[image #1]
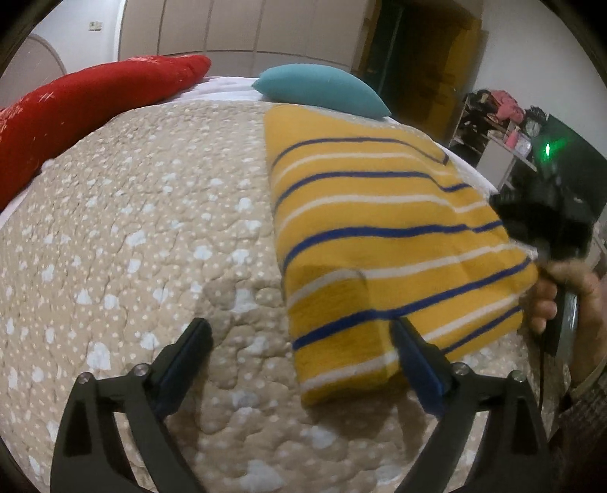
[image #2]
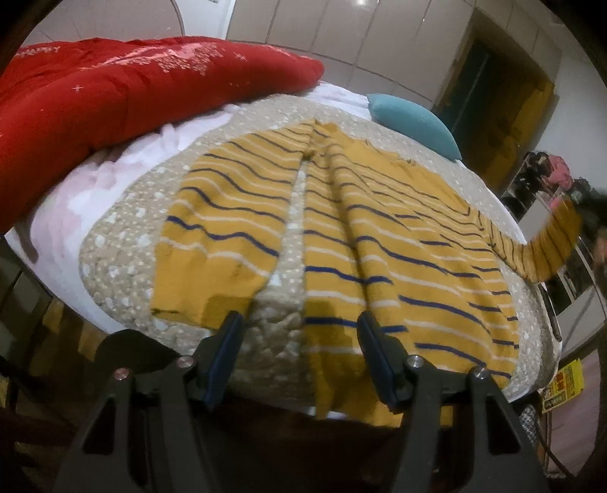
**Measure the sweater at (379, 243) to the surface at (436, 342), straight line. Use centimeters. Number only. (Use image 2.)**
11.3

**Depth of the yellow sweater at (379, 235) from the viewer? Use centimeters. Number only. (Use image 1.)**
11.6

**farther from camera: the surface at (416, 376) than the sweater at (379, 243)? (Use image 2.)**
No

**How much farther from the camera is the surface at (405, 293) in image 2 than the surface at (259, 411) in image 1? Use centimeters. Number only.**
11.6

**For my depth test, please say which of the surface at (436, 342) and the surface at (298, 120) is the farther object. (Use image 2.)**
surface at (298, 120)

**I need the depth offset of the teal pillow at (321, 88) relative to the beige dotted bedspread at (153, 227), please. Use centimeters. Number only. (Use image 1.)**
38.4

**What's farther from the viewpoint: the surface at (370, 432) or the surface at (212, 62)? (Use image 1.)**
surface at (212, 62)

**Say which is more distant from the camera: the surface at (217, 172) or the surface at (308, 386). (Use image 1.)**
surface at (217, 172)

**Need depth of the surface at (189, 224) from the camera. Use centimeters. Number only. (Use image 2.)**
17.9

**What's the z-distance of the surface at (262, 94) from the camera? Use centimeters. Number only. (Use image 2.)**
55.7

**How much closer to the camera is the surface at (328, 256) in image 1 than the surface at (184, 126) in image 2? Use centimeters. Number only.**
25.0

